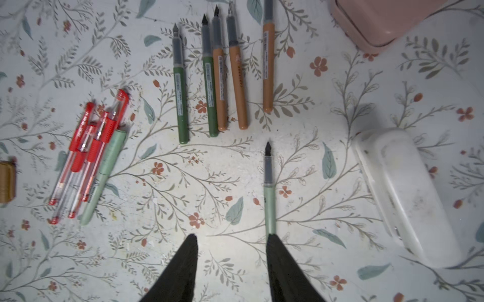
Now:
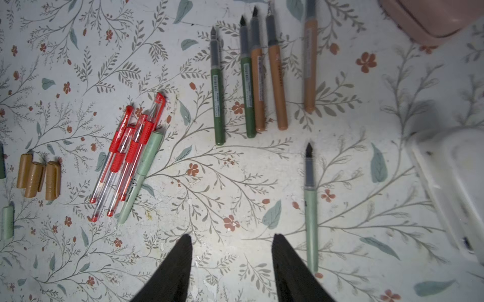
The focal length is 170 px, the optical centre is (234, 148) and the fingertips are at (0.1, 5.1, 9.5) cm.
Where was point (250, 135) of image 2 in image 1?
[213, 134]
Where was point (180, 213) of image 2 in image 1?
[145, 213]
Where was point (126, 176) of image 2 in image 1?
[88, 176]
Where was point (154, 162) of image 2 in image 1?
[118, 161]
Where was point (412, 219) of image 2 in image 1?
[356, 211]
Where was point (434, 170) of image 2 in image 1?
[371, 167]
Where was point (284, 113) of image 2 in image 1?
[244, 113]
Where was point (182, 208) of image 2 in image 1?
[147, 207]
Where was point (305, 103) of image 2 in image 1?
[264, 103]
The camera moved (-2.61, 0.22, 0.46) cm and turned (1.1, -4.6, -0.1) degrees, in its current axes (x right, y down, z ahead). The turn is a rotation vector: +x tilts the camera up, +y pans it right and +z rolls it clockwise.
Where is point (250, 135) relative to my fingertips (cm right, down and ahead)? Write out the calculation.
Same point in image 1: (213, 134)
Lens distortion: small
Without the rotation = (213, 134) rotated by (-1.1, 4.6, 0.1) degrees = (227, 137)
Disparity in x = 227 - 250 = -23 px
Pixels from centre = 227 - 234 = -7 px
Depth = (focal length * move right - pixels from centre * move ahead) / disparity = (170 * (-2.61) - (-7) * 0.46) / (-23) = (-443.7 - (-3.22)) / (-23) = -440.48 / (-23) = 19.2 cm
Right of the camera = (x - centre x) * depth / focal length = (250 - 234) * 19.2 / 170 = 1.8 cm
Down from the camera = (y - centre y) * depth / focal length = (135 - 148) * 19.2 / 170 = -1.5 cm
From the fingertips = (right, down, depth) - fingertips = (1.8, -1.5, 19.2) - (0.1, 5.1, 9.5) = (1.7, -6.6, 9.7) cm
Between the fingers? no
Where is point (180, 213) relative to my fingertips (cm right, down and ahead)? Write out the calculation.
Same point in image 1: (145, 213)
Lens distortion: small
Without the rotation = (145, 213) rotated by (-1.1, 4.6, 0.1) degrees = (161, 214)
Disparity in x = 161 - 180 = -19 px
Pixels from centre = 161 - 234 = -73 px
Depth = (focal length * move right - pixels from centre * move ahead) / disparity = (170 * (-2.61) - (-73) * 0.46) / (-19) = (-443.7 - (-33.58)) / (-19) = -410.12 / (-19) = 21.6 cm
Right of the camera ~ -6.9 cm
Down from the camera ~ 7.8 cm
From the fingertips = (right, down, depth) - fingertips = (-6.9, 7.8, 21.6) - (0.1, 5.1, 9.5) = (-7.0, 2.7, 12.1) cm
Between the fingers? no
